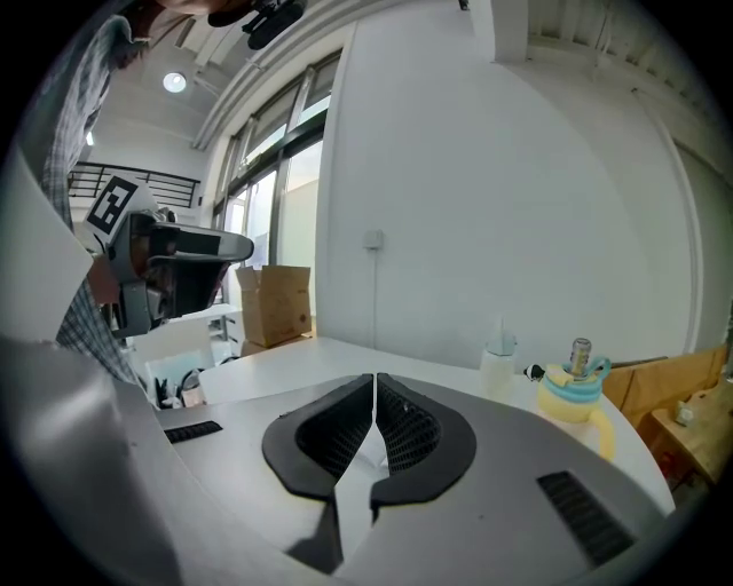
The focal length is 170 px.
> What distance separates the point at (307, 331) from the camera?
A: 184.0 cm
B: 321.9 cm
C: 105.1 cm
C: 105.1 cm
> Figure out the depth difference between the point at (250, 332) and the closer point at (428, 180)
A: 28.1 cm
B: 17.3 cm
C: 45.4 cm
B: 17.3 cm
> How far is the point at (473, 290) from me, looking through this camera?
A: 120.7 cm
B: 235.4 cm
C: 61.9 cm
C: 61.9 cm
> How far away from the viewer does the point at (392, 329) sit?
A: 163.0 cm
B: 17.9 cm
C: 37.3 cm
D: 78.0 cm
D: 78.0 cm
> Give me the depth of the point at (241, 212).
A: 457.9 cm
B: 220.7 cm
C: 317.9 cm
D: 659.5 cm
B: 220.7 cm
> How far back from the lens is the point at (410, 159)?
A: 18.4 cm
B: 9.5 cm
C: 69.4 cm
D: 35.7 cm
C: 69.4 cm
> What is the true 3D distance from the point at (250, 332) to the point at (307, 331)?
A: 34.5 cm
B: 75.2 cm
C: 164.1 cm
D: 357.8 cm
A: 34.5 cm
